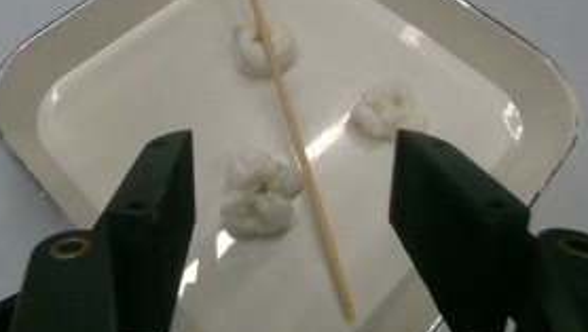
Input: What is the distance between the camera and the surface at (210, 199), in inches? A rough figure will do.
Output: 6 inches
Input: What is the distance between the camera and the surface at (474, 195), in inches? A rough figure will do.
Output: 3 inches
Input: What is the distance between the camera and the surface at (284, 216), in inches? A rough figure will do.
Output: 6 inches
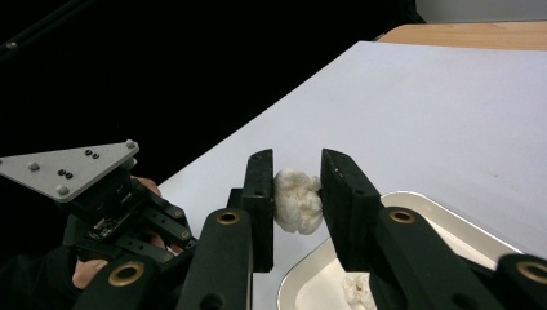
Input: What is the distance between the camera and the surface at (347, 102), in inches? A rough figure will do.
Output: 16 inches
Input: What is the distance between the camera and the surface at (489, 144), in inches? A rough figure will do.
Output: 10 inches
Input: What is the distance between the camera and the surface at (121, 137), in inches? A rough figure will do.
Output: 38 inches
